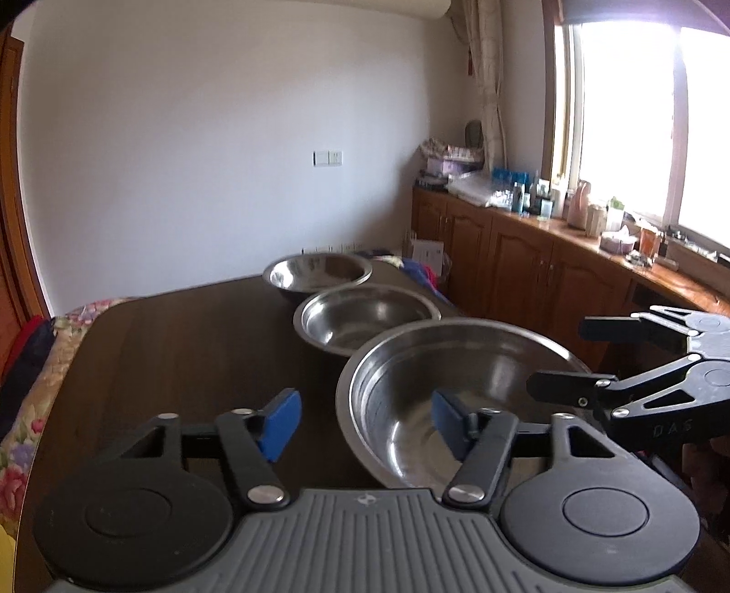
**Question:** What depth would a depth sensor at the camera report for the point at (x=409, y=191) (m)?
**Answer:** Roughly 1.96 metres.

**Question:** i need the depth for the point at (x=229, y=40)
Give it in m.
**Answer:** Roughly 1.18 metres.

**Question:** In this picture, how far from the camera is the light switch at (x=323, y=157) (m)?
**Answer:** Roughly 1.69 metres.

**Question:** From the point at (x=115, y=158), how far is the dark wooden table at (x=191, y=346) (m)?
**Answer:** Roughly 1.67 metres.

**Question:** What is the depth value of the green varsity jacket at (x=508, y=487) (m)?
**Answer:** Not in frame.

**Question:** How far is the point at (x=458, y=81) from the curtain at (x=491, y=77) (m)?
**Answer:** Roughly 0.35 metres.

